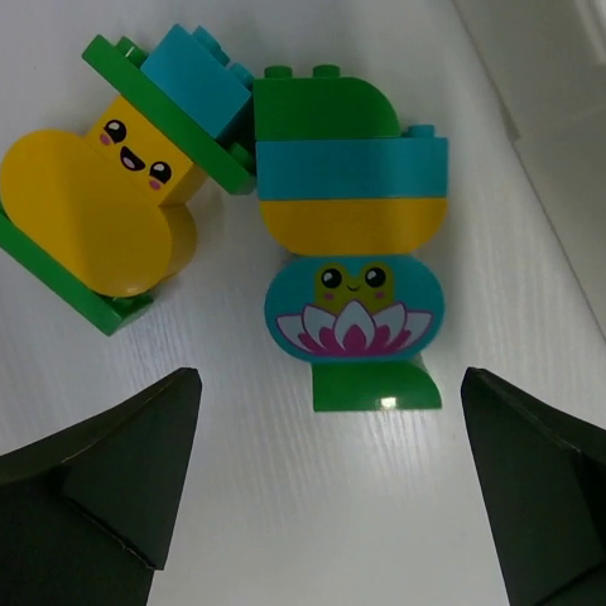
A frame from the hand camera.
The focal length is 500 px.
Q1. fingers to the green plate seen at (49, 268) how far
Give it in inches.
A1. 4.1 inches

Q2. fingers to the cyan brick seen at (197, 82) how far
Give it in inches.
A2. 4.0 inches

